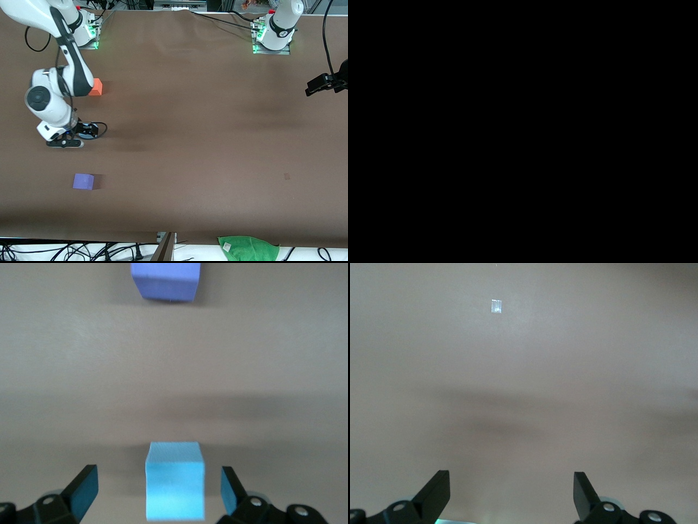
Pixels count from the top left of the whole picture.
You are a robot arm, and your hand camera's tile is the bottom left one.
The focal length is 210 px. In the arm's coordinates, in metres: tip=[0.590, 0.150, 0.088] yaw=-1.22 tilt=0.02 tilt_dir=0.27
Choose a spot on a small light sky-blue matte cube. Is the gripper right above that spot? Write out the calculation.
Small light sky-blue matte cube: at (175, 487)
Where the gripper would land: (166, 435)
Gap right in the image ≈ 0.011 m
Gap up in the image ≈ -0.038 m
Image right, in the arm's axes = (cos(yaw), sin(yaw)) = (cos(-1.22), sin(-1.22)) = (0.344, -0.939)
Image up, in the arm's axes = (-sin(yaw), cos(yaw)) = (0.939, 0.344)
Move = gap right × image right + gap up × image up = 0.011 × (0.344, -0.939) + (-0.038) × (0.939, 0.344) = (-0.032, -0.023) m
Target = tip + move = (0.590, 0.150) + (-0.032, -0.023) = (0.558, 0.127) m
Length of the move = √((-0.032)² + (-0.023)²) = 0.039 m
Lined up (within 0.02 m)? 0.039 ≥ 0.02, so no
